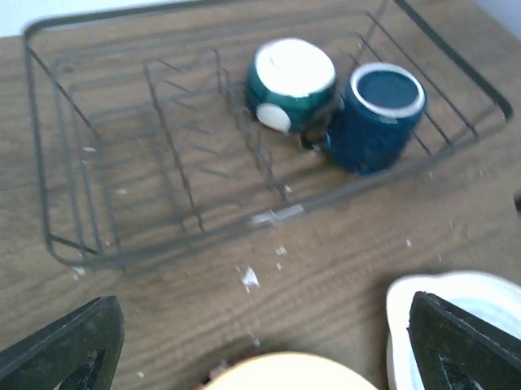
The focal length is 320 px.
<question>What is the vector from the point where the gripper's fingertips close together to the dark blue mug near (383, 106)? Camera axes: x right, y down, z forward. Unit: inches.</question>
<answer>(4.3, -4.7, 7.9)</answer>
